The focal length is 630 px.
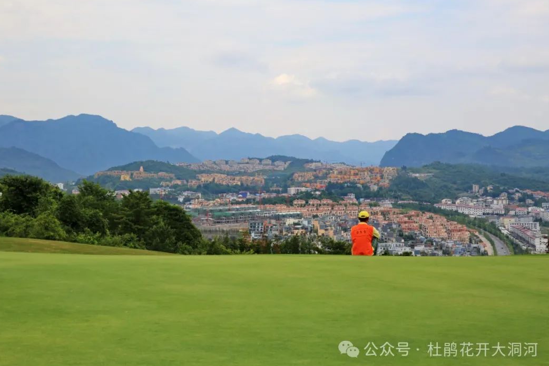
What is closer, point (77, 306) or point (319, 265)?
point (77, 306)

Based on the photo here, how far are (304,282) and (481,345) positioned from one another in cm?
348

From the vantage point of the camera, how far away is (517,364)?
4437 millimetres

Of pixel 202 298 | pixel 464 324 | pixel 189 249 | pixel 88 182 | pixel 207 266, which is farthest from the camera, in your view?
pixel 88 182

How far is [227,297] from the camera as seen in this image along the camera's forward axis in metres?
6.94

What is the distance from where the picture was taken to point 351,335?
5.18 metres

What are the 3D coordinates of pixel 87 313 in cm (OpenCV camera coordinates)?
(-182, 127, 610)

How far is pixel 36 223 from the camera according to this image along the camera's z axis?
86.8 feet

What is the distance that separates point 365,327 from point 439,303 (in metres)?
1.58

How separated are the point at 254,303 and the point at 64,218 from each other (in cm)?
2728

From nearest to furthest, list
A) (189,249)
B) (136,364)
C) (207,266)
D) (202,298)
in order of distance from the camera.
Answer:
(136,364) < (202,298) < (207,266) < (189,249)

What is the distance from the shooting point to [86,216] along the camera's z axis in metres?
33.8

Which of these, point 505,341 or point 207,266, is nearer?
point 505,341

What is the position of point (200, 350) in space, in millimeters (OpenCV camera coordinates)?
(-558, 1263, 4725)

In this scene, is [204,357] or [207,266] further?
[207,266]

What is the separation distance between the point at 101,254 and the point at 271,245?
85.0 ft

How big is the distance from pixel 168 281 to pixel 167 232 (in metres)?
32.5

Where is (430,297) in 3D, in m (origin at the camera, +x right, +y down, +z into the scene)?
(1.77, 1.29, 7.11)

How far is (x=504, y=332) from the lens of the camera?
5.34m

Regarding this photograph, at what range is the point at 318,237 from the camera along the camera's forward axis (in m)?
51.9

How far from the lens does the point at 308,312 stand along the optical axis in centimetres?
618

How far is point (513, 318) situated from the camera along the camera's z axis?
594 cm

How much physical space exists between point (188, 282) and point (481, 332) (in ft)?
13.2
